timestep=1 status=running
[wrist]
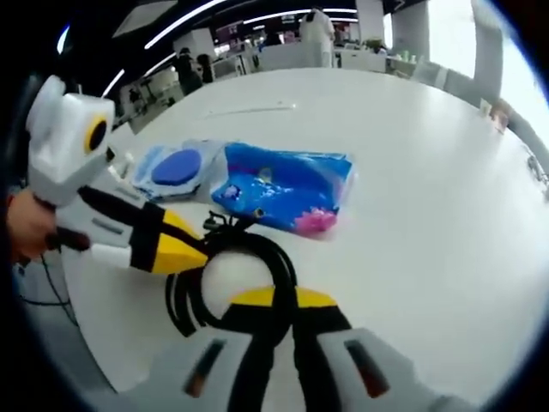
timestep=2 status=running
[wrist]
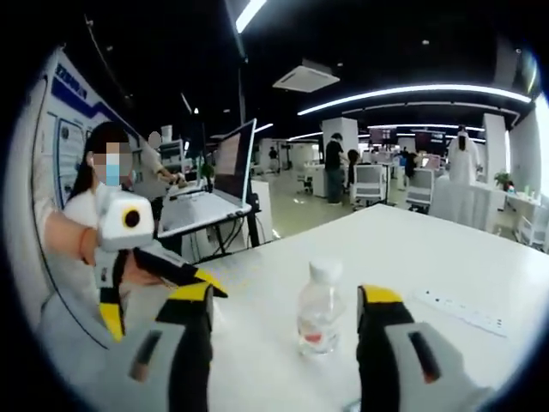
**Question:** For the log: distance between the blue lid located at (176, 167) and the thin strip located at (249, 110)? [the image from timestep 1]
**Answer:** It comes to 8.7 in.

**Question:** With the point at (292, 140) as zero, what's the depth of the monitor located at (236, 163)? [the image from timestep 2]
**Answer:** -196.7 in, approximately.

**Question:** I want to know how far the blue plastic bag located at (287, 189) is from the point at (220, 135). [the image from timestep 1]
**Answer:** About 8.5 in apart.

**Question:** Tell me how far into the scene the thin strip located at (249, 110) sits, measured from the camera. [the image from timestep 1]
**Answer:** 14.3 in or so.

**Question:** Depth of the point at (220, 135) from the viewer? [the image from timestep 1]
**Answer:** Depth: 12.1 in.

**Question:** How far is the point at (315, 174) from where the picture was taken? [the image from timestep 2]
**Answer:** That's 172.1 in.

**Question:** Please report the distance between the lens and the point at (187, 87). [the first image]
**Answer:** I'd say 102.6 in.

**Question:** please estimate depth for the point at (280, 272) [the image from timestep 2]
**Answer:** Its depth is about 17.2 in.

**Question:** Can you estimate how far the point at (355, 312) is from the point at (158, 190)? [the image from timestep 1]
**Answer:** Around 11.6 in.

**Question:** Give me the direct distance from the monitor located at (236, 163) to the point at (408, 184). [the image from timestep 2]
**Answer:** That's roughly 100.2 in.

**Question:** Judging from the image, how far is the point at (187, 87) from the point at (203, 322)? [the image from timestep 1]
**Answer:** About 156.2 in, straight-line.

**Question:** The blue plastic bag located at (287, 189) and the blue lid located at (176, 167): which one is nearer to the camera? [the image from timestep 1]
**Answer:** The blue plastic bag, I think.

